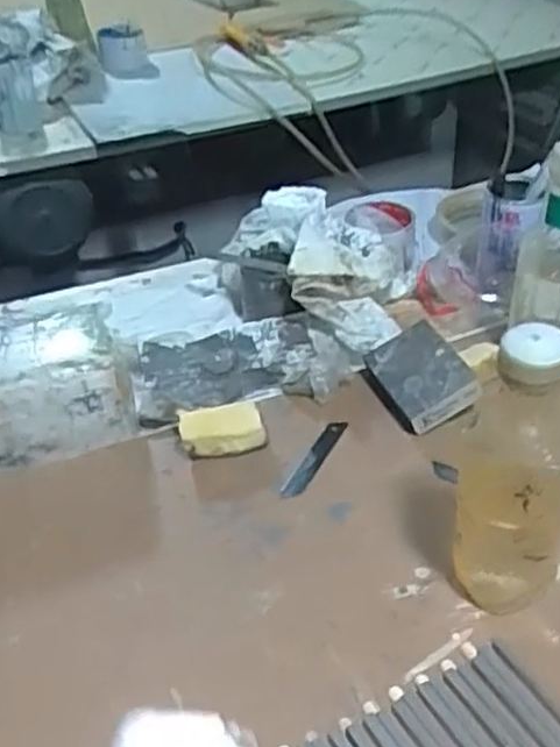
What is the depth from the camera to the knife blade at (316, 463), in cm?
67.6
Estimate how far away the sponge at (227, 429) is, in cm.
68.2
